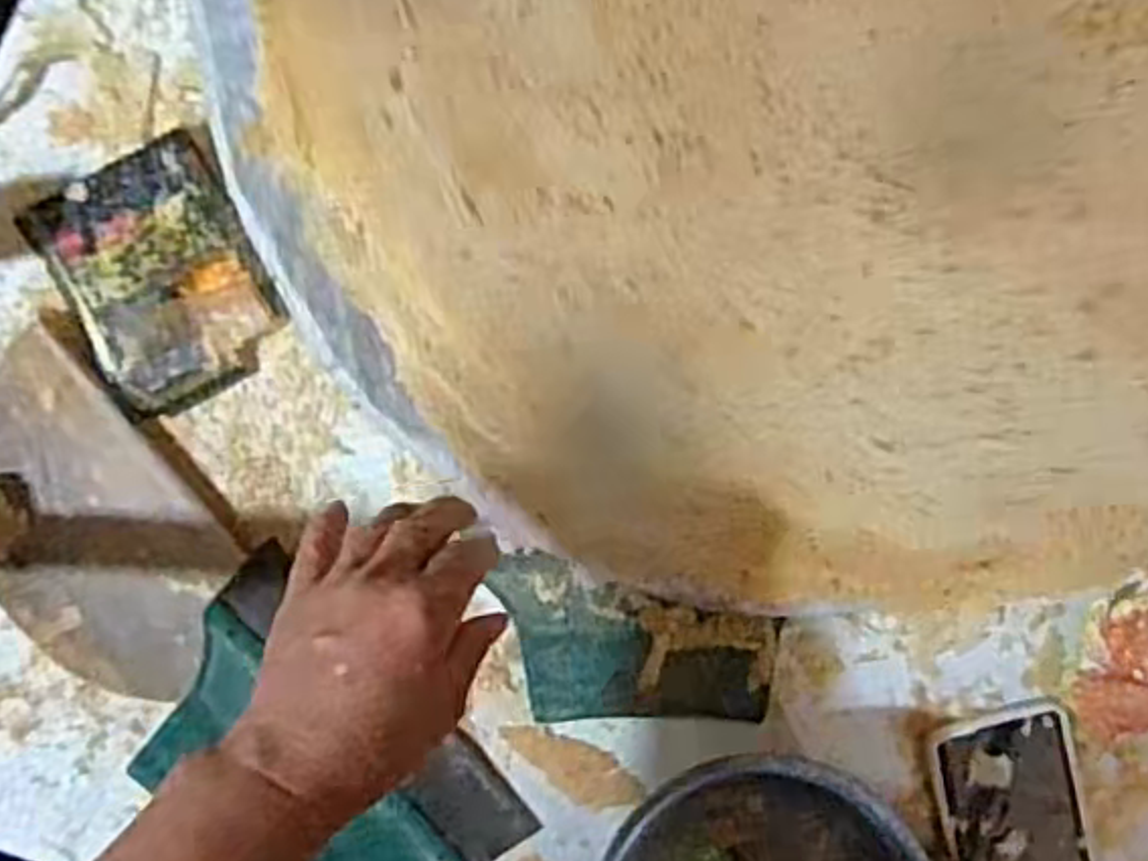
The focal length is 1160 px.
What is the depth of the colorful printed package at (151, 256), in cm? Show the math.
Endpoints: (102, 166), (219, 392)
Physical span ≈ 12.2 cm
Apparent span = √((219 - 102)² + (392 - 166)²) = 254 px
Distance from the camera = focal length · physical span / apparent span = 1160 · 12.2 / 254 = 55.7 cm
